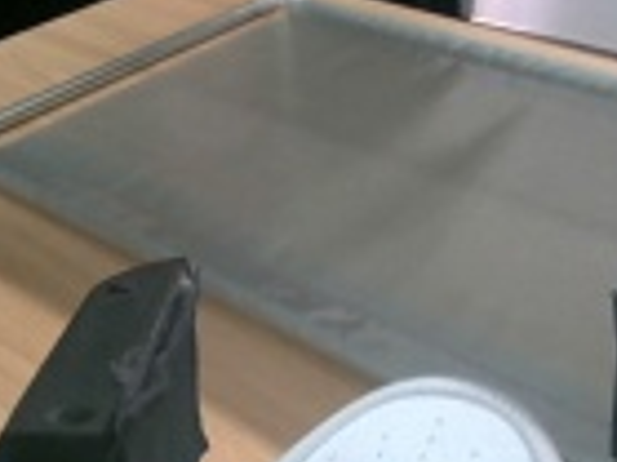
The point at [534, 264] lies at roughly 39 centimeters from the camera.
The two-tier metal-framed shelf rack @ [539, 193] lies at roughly 44 centimeters from the camera.
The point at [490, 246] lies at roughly 41 centimeters from the camera.
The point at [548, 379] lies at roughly 34 centimeters from the camera.
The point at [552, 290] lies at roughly 38 centimeters from the camera.
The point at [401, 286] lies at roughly 39 centimeters from the camera.
